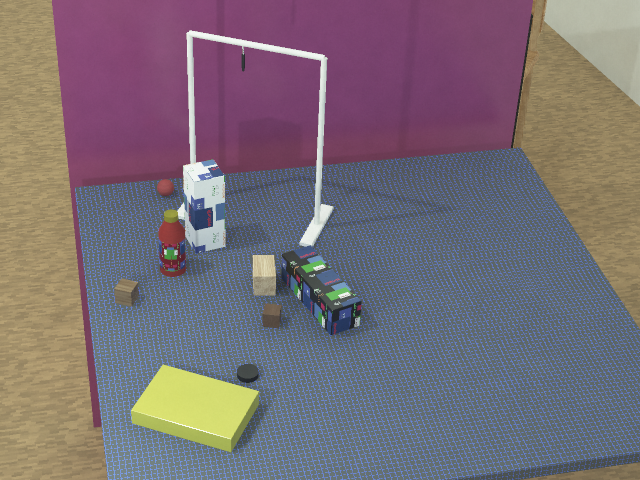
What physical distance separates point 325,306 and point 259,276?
0.170 metres

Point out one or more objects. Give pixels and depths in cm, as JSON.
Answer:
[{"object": "box", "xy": [195, 408], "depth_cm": 228.5}, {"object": "cube", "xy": [272, 315], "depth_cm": 251.2}]

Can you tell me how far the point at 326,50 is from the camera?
9.661ft

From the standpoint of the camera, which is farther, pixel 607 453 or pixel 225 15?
pixel 225 15

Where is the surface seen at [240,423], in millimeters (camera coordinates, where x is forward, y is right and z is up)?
(2259, -145, -335)

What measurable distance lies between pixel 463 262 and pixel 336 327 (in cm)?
38.2

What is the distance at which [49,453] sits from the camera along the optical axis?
11.183 feet

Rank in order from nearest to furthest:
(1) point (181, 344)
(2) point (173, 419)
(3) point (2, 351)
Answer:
1. (2) point (173, 419)
2. (1) point (181, 344)
3. (3) point (2, 351)

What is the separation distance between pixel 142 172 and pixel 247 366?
2.616 feet

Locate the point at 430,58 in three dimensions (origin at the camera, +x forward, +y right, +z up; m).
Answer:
(3.021, 0.270, 0.443)

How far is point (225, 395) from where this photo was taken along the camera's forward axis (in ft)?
7.597

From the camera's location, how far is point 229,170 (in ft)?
10.121

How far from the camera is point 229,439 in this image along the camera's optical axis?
222.7 cm

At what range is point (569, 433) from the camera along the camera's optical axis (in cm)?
231.8

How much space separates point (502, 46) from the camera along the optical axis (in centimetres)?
304.6

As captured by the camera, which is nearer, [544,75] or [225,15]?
[225,15]

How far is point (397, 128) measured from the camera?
312.2cm

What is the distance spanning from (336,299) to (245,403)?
325 mm
